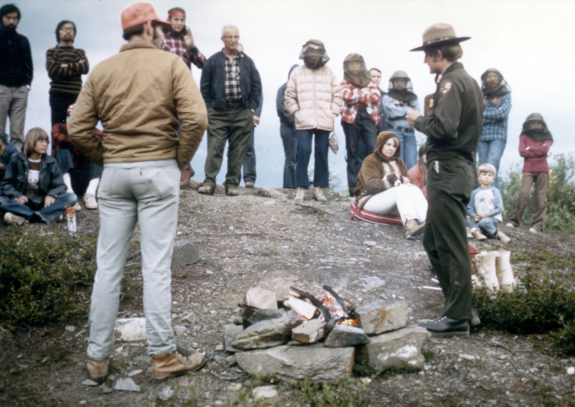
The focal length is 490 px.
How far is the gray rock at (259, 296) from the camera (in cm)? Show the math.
Edges: (245, 298), (276, 298)
Physical size ≈ 24.6 cm
Apparent size = 276 − 245 = 31 px
Depth = focal length × physical size / apparent size = 490 × 24.6 / 31 = 388.8 cm
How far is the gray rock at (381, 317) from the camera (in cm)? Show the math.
Edges: (357, 322), (408, 309)
Physical size ≈ 38.3 cm
Apparent size = √((408 − 357)² + (322 − 309)²) = 53 px
Depth = focal length × physical size / apparent size = 490 × 38.3 / 53 = 354.1 cm
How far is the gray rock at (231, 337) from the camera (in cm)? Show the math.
Edges: (233, 323), (233, 352)
Physical size ≈ 22.1 cm
Apparent size = 352 − 323 = 29 px
Depth = focal length × physical size / apparent size = 490 × 22.1 / 29 = 373.4 cm
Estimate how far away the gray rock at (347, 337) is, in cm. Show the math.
Edges: (324, 341), (369, 339)
Physical size ≈ 31.5 cm
Apparent size = √((369 − 324)² + (341 − 339)²) = 45 px
Depth = focal length × physical size / apparent size = 490 × 31.5 / 45 = 343.0 cm
